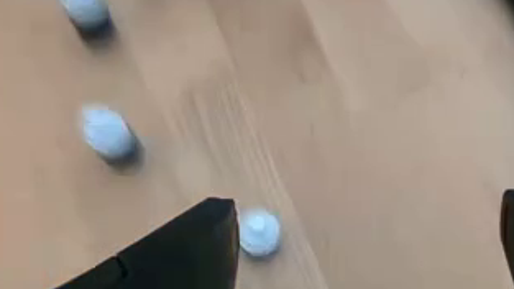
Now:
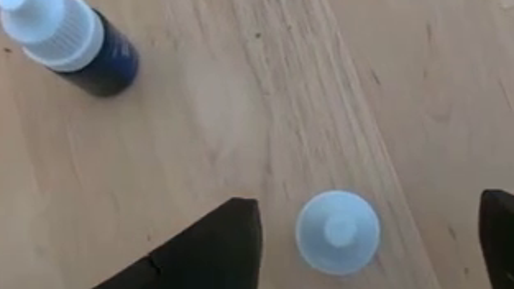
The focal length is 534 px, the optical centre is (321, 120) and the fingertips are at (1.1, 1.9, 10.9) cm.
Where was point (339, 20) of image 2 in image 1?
[260, 124]
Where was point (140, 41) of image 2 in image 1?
[144, 139]
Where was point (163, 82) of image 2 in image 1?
[159, 166]
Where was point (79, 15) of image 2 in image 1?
[114, 119]
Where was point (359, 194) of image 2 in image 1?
[272, 216]
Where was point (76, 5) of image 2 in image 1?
[111, 114]
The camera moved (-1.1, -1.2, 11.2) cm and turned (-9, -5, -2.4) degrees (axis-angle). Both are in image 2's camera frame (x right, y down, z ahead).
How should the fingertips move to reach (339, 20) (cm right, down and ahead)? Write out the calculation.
Same point in image 1: (260, 124)
Lens distortion: small
Corrected for the turn = (260, 124) rotated by (9, 5, 2.4) degrees = (308, 38)
Parallax in x = 308 - 339 = -31 px
Pixels from centre = 308 - 321 = -13 px
Depth = (focal length · move right - pixels from centre · move ahead) / parallax = (534 · (-1.1) - (-13) · 11.2) / (-31) = (-587.4 - (-145.6)) / (-31) = -441.8 / (-31) = 14.3 cm
Right of the camera = (x - centre x) · depth / focal length = (339 - 321) · 14.3 / 534 = 0.5 cm
Down from the camera = (y - centre y) · depth / focal length = (20 - 120) · 14.3 / 534 = -2.7 cm
Offset = (right, down, depth) - fingertips = (0.5, -2.7, 14.3) - (1.1, 1.9, 10.9) = (-0.6, -4.6, 3.4) cm
Between the fingers? no
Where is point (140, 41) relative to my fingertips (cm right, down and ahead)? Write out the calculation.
Same point in image 1: (144, 139)
Lens distortion: small
Corrected for the turn = (144, 139) rotated by (9, 5, 2.4) degrees = (194, 49)
Parallax in x = 194 - 140 = 54 px
Pixels from centre = 194 - 321 = -127 px
Depth = (focal length · move right - pixels from centre · move ahead) / parallax = (534 · (-1.1) - (-127) · 11.2) / 54 = (-587.4 - (-1422.4)) / 54 = 835 / 54 = 15.5 cm
Right of the camera = (x - centre x) · depth / focal length = (140 - 321) · 15.5 / 534 = -5.3 cm
Down from the camera = (y - centre y) · depth / focal length = (41 - 120) · 15.5 / 534 = -2.3 cm
Offset = (right, down, depth) - fingertips = (-5.3, -2.3, 15.5) - (1.1, 1.9, 10.9) = (-6.4, -4.2, 4.6) cm
Between the fingers? no
